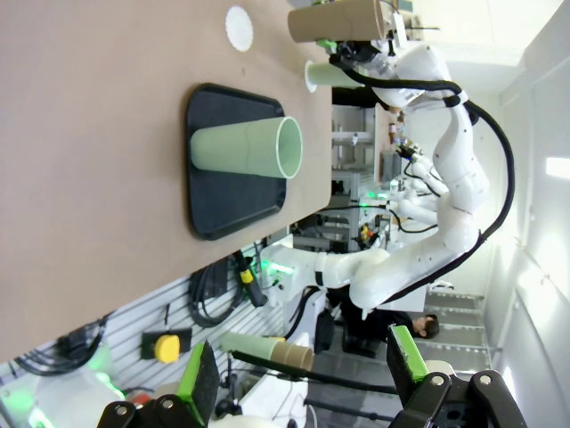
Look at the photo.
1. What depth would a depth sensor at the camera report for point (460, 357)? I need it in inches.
roughly 144.0in
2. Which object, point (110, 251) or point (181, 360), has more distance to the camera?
point (181, 360)
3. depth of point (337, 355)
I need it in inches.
roughly 147.5in
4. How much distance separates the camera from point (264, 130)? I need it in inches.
roughly 16.4in
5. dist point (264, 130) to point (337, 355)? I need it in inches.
roughly 151.1in
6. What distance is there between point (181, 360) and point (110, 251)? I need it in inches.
roughly 17.9in
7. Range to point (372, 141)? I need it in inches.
roughly 87.2in
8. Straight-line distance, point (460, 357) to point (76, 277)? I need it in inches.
roughly 180.7in
